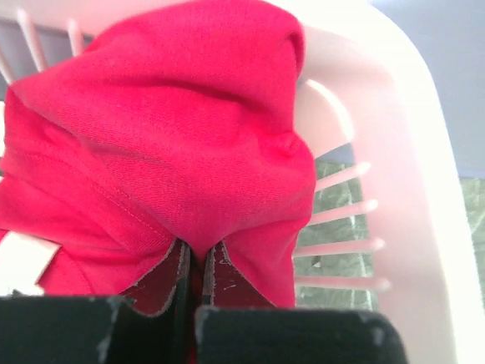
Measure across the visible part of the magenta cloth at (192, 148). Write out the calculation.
Physical size ≈ 14.0 cm
Opposite edges: (5, 138), (312, 155)
Apparent size = √((312 − 5)² + (155 − 138)²) = 307 px
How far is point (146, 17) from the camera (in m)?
0.130
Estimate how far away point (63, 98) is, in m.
0.124
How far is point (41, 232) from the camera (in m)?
0.144
